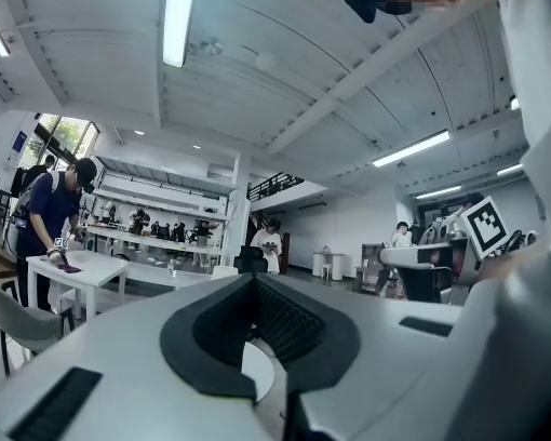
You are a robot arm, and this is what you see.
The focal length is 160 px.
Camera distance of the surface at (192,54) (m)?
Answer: About 1.00 m.
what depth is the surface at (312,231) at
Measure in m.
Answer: About 5.98 m.
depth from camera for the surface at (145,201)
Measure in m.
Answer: About 1.42 m.
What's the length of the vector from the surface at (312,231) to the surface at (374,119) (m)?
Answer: About 4.45 m.
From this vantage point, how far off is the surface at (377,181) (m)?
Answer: About 3.97 m.
